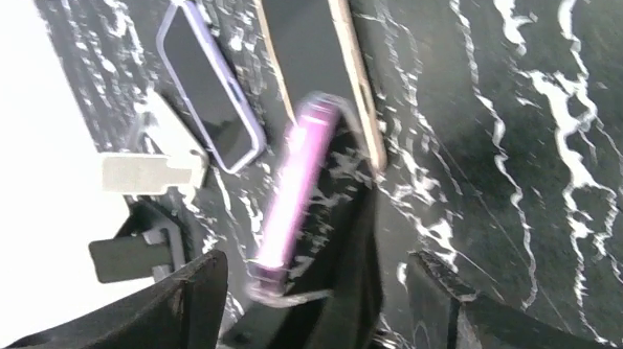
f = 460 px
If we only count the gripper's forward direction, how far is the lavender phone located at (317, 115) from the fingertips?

33 millimeters ahead.

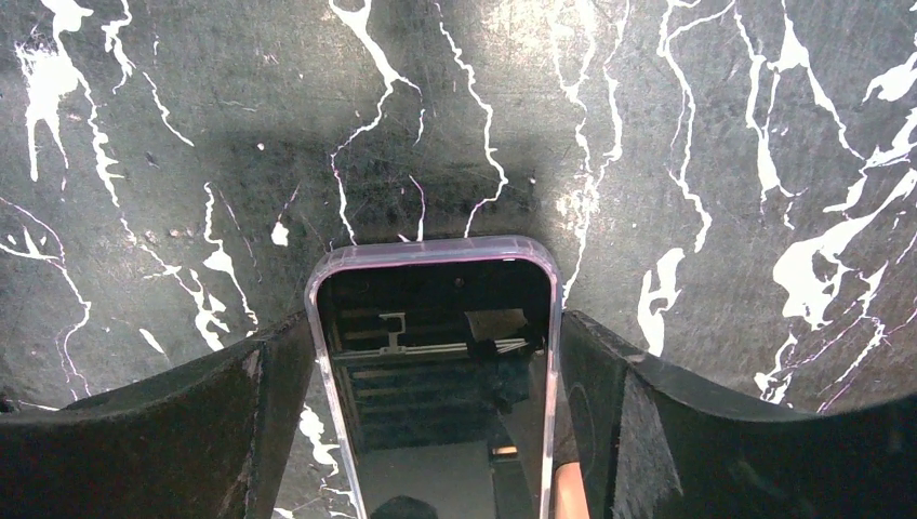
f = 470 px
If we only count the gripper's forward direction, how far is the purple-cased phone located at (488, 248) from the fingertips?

9 millimeters ahead.

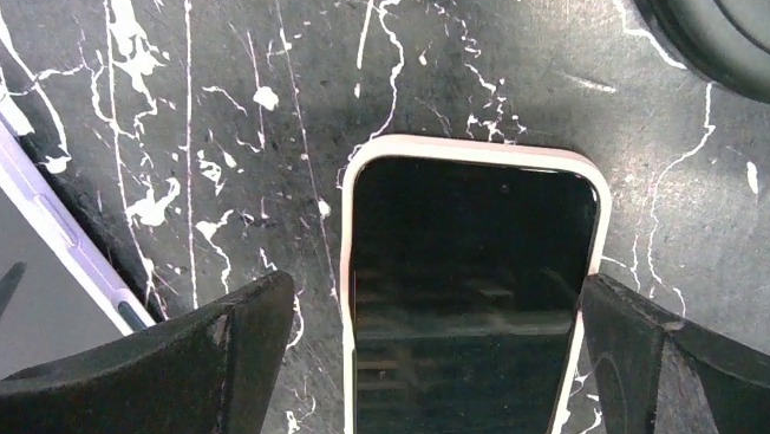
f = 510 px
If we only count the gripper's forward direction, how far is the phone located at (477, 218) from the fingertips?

14 millimeters ahead.

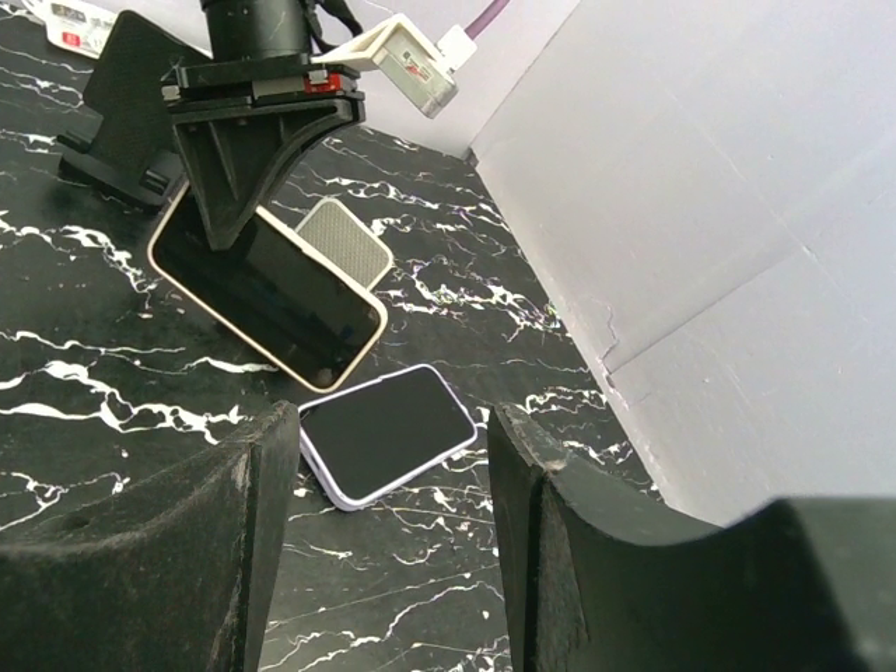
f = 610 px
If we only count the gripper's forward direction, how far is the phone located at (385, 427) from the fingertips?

147 millimeters ahead.

